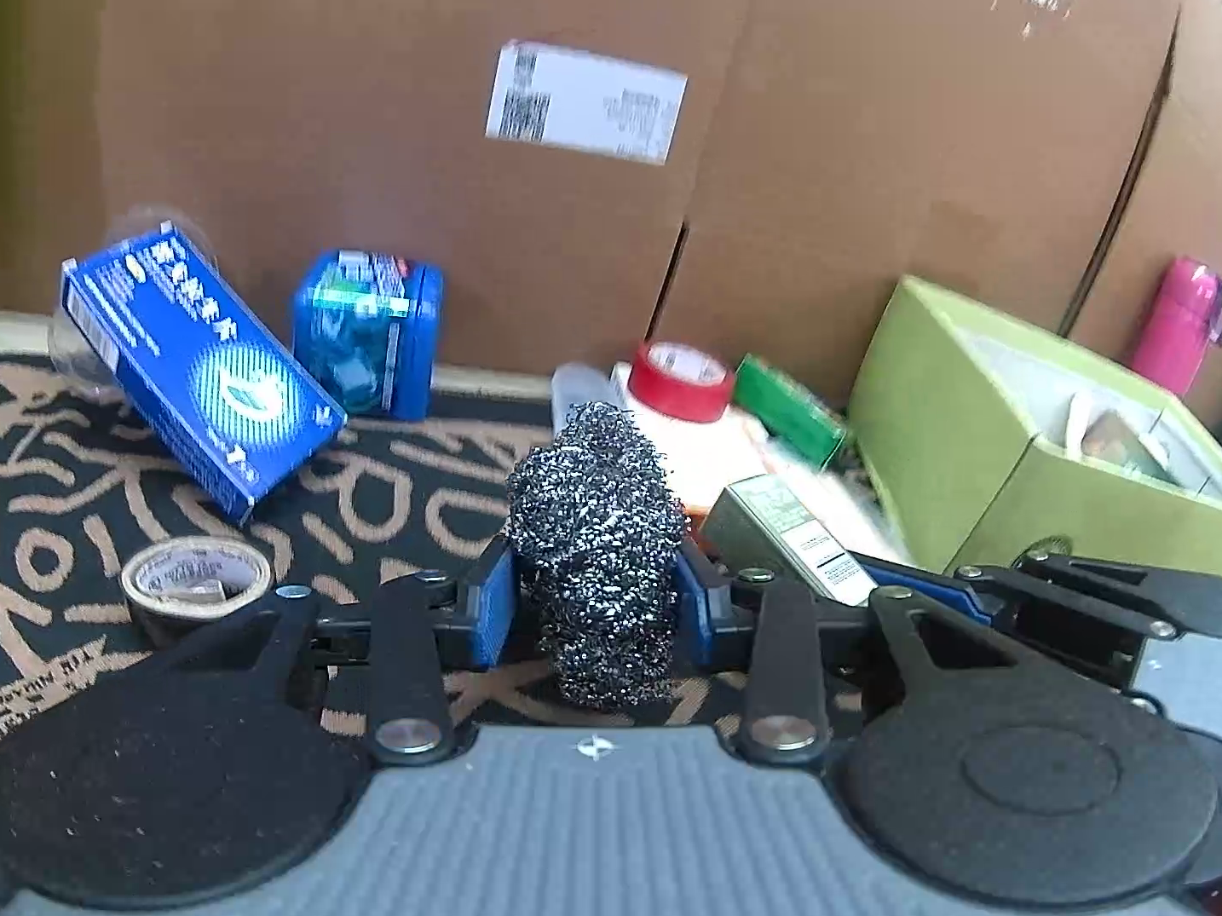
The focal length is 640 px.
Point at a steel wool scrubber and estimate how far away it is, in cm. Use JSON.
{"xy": [595, 544], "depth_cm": 12.1}
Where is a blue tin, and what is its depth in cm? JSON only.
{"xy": [369, 331], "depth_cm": 23.4}
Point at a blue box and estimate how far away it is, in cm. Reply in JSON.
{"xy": [198, 378], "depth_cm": 18.4}
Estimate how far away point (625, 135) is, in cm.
26.4
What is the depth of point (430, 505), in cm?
22.1
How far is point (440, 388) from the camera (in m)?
0.290
